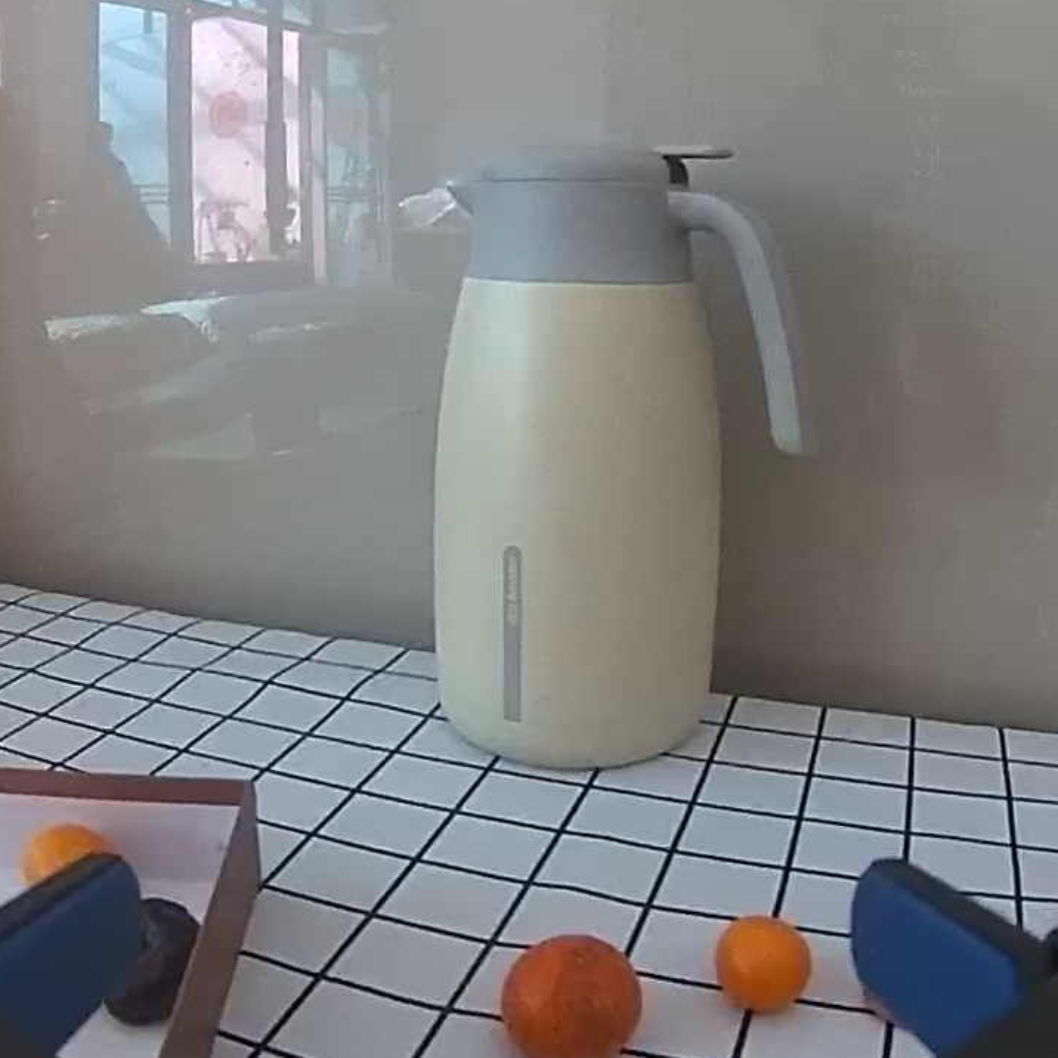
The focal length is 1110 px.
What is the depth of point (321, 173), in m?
0.60
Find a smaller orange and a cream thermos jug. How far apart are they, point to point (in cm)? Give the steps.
Smaller orange: pixel (763, 964), depth ≈ 33.2 cm
Cream thermos jug: pixel (579, 475), depth ≈ 45.5 cm
Difference in the image plane ≈ 17.5 cm
Depth difference = 45.5 - 33.2 = 12.3 cm
Distance = √(difference in the image plane² + depth difference²) = √(17.5² + 12.3²) = 21.4 cm
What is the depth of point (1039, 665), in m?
0.53
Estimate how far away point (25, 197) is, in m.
0.68
